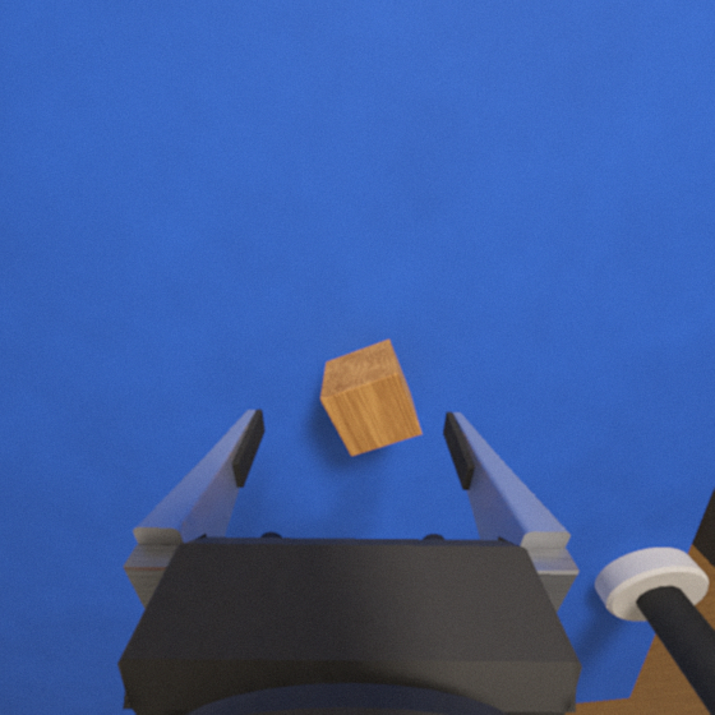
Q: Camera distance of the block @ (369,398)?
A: 17.3 cm
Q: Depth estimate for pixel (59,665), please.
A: 39.6 cm
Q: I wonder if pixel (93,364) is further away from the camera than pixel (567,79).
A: yep
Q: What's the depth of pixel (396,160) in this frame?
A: 16.1 cm
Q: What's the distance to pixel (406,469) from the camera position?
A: 25.5 cm
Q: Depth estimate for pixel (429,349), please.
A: 20.8 cm
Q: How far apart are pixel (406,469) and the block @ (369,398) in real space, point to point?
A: 11.0 cm
